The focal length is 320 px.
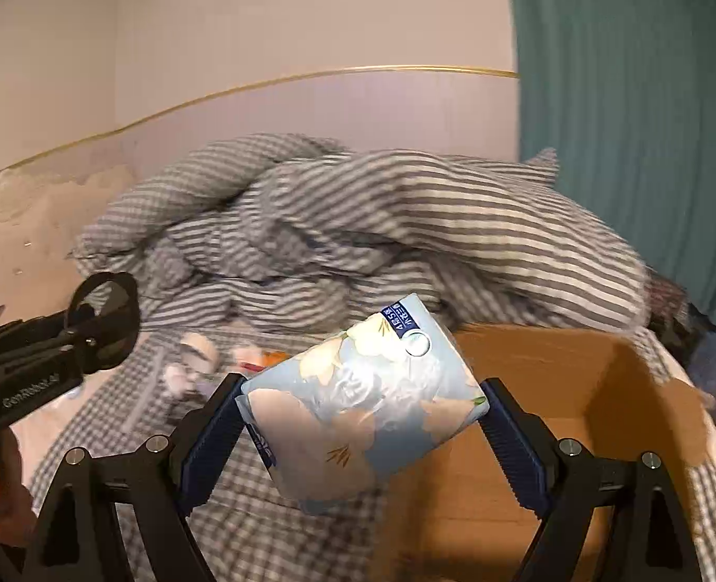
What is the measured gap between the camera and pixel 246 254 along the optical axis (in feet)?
1.999

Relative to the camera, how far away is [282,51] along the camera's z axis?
108.2cm

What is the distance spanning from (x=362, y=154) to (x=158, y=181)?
41.4 centimetres

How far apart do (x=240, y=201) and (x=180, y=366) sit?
14.18 inches

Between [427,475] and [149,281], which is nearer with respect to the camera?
[427,475]

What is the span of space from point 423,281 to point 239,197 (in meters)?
0.429

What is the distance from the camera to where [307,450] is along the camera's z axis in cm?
9.6

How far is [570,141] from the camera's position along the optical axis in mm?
1117

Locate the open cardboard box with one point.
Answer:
(548,421)

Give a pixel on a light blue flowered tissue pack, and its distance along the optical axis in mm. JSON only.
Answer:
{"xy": [365, 400], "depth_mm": 99}

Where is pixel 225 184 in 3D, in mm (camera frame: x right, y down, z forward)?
(-269, -215, 592)

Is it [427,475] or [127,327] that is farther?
[427,475]

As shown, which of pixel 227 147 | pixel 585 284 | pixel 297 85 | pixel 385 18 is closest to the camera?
pixel 585 284

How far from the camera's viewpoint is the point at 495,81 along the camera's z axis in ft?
3.346

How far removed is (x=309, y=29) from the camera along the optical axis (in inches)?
39.96

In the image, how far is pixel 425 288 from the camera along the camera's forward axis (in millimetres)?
515

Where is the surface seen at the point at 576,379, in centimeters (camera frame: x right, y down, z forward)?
(28.0, 11.5, 33.5)

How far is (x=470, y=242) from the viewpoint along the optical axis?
37.9 cm

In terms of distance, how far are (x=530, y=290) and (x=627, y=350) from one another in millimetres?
150
